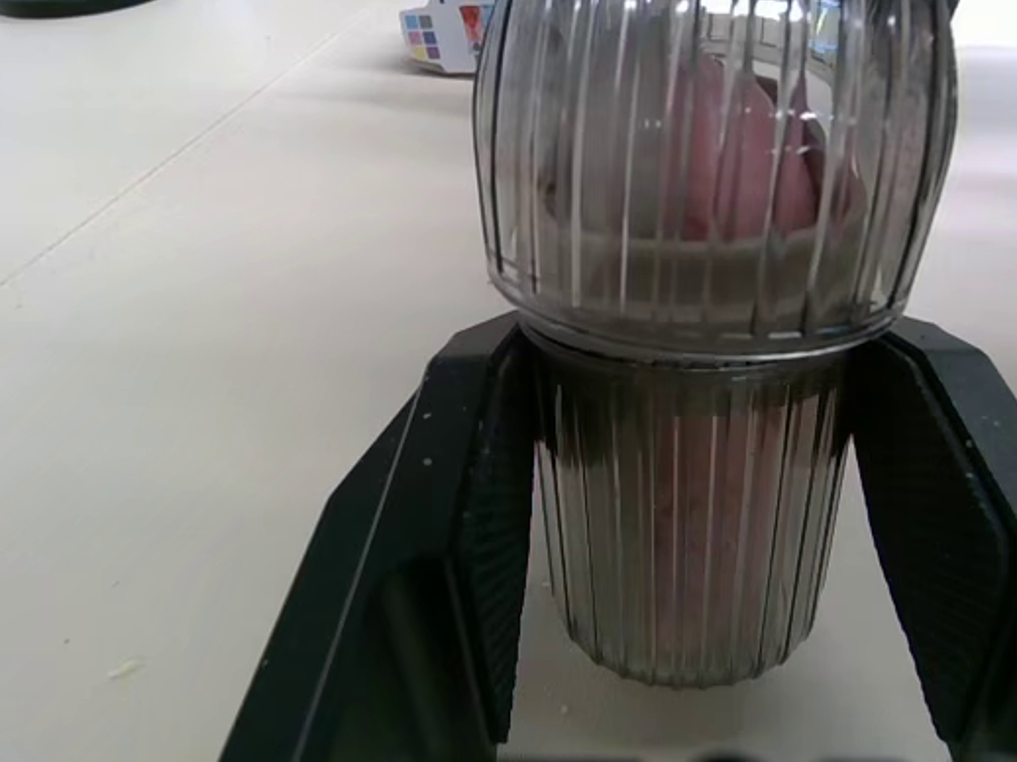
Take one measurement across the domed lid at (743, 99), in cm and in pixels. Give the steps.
Physical size ~ 4.7 cm
Edge pixels: (476, 99), (953, 99)
Apparent size = 953 - 476 = 477 px
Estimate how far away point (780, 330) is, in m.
0.07
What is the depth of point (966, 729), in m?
0.07
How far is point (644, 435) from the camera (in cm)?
8.2
